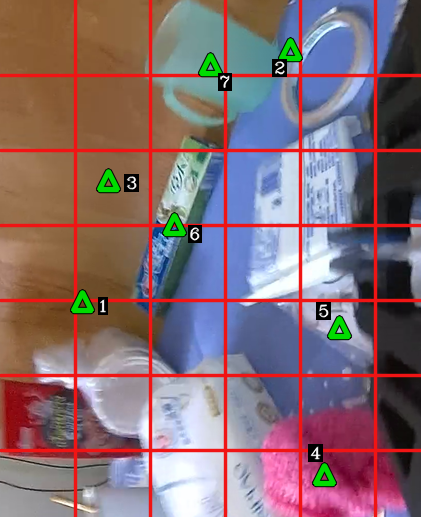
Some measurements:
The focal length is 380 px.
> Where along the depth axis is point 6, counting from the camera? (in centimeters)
39.0 cm
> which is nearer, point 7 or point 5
Point 5
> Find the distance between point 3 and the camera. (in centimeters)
39.0 cm
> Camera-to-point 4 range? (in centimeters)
13.3 cm
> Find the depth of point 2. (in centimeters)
29.5 cm
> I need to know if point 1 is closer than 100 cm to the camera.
Yes
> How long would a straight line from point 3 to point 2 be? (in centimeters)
22.5 cm
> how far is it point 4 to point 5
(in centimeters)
9.0 cm
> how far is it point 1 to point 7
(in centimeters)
31.0 cm
